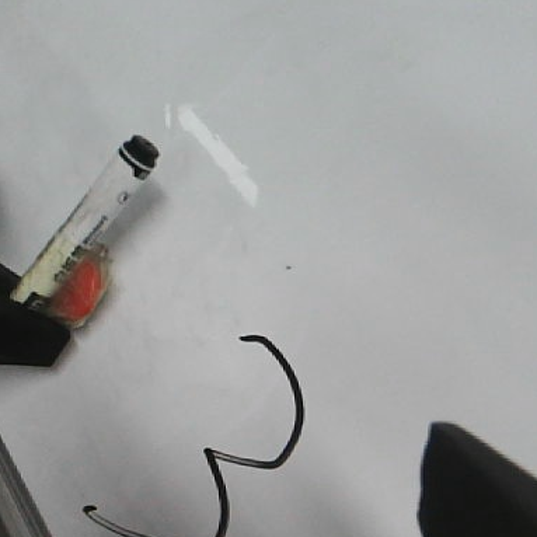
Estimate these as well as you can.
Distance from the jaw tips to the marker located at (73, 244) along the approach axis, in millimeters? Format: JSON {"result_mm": 182}
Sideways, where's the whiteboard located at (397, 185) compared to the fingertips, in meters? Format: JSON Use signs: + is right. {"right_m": 0.075}
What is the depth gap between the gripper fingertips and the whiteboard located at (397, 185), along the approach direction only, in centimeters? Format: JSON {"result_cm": 15.8}
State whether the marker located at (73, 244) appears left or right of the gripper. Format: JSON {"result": "left"}
